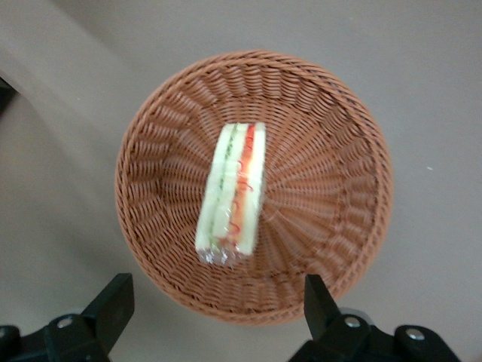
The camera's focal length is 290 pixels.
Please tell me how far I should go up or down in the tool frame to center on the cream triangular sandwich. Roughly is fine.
up: 28 millimeters
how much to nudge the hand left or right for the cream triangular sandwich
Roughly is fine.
right: 3 millimeters
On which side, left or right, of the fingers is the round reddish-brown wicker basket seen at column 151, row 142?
left
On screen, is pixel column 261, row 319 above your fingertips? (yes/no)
no
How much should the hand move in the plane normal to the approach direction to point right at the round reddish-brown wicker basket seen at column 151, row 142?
left: 90 millimeters, then up: 71 millimeters
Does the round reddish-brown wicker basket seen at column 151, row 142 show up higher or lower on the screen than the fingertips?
higher
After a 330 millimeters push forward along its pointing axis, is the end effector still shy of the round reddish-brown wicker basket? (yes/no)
no
